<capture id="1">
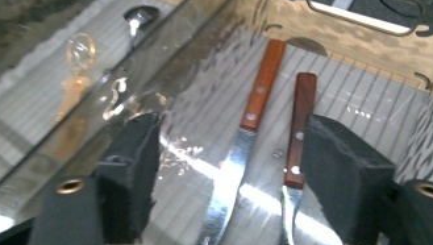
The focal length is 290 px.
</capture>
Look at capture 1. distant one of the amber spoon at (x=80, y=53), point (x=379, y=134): amber spoon at (x=80, y=53)
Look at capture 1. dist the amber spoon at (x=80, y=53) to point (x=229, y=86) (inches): 6
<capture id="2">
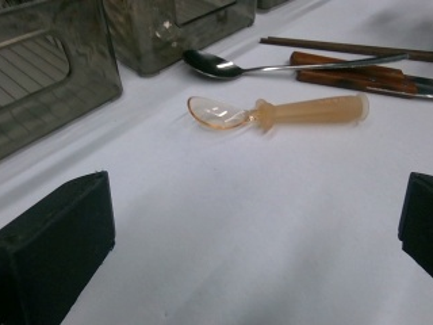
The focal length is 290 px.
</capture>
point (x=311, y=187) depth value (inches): 7
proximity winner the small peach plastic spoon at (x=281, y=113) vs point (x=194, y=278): point (x=194, y=278)
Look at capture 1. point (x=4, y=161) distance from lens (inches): 9
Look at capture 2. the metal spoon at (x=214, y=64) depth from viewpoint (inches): 9
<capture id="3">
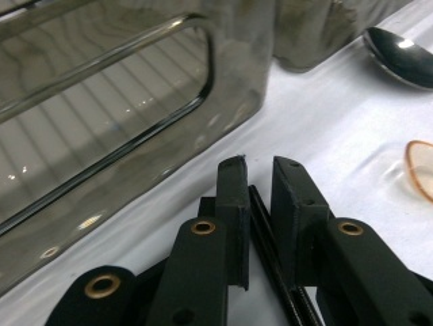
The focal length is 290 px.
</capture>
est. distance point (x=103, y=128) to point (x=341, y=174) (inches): 4
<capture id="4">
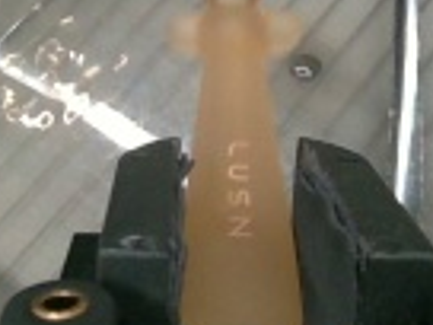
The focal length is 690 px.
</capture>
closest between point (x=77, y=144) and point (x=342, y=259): point (x=342, y=259)
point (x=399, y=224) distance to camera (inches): 3
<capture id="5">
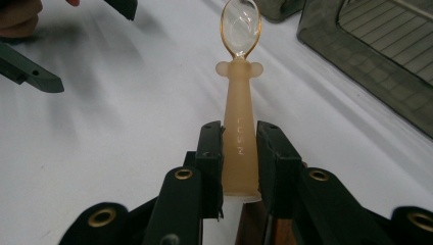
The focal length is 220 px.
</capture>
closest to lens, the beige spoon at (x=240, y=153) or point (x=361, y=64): beige spoon at (x=240, y=153)
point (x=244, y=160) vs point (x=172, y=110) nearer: point (x=244, y=160)
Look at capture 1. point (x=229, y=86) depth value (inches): 10
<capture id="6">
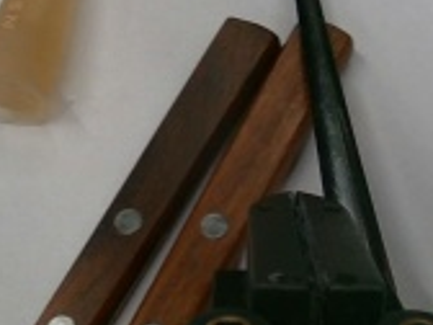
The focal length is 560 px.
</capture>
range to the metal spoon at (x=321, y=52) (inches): 5
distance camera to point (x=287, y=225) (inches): 3
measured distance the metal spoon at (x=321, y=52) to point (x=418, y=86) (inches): 1
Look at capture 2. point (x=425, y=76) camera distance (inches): 10
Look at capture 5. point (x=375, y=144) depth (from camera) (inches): 6
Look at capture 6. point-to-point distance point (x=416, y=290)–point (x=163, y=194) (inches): 2
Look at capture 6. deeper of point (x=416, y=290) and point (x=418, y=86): point (x=418, y=86)
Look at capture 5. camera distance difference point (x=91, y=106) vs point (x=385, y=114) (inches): 1
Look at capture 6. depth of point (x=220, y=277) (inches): 3
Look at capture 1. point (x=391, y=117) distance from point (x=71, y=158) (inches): 9
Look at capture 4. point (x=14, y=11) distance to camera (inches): 8
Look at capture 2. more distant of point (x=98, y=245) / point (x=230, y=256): point (x=230, y=256)
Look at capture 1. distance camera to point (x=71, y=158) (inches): 5
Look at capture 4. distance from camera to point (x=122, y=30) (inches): 8
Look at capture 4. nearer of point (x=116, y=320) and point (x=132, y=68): point (x=116, y=320)
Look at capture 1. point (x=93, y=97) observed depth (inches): 6
